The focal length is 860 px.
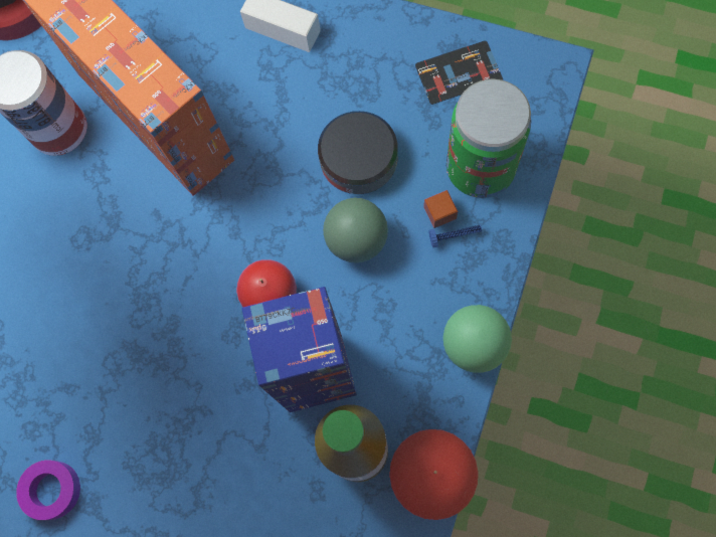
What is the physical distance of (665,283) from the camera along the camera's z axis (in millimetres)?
1515

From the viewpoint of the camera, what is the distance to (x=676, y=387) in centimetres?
146.6

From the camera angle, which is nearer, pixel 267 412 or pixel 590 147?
pixel 267 412

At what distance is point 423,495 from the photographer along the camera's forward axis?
0.774m

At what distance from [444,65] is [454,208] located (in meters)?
0.180

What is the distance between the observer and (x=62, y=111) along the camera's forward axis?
899mm

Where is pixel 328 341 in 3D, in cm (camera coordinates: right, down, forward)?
(-2.4, 5.8, 68.7)

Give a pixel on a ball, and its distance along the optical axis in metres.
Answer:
(477, 338), 0.816 metres

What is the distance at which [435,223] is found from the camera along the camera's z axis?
0.901 m

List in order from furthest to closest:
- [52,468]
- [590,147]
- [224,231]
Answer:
[590,147] > [224,231] > [52,468]

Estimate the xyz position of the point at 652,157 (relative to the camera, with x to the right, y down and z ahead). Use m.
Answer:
(0.537, -0.203, 1.579)

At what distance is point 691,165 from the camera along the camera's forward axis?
1571 mm

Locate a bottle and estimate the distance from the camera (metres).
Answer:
(352,442), 0.633 metres

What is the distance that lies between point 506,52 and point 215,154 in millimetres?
344

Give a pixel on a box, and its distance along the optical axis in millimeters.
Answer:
(130, 74), 796 millimeters

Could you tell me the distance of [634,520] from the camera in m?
1.412

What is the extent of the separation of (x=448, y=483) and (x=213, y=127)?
410 mm

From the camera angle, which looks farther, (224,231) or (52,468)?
(224,231)

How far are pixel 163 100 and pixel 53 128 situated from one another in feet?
0.598

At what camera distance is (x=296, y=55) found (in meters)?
0.980
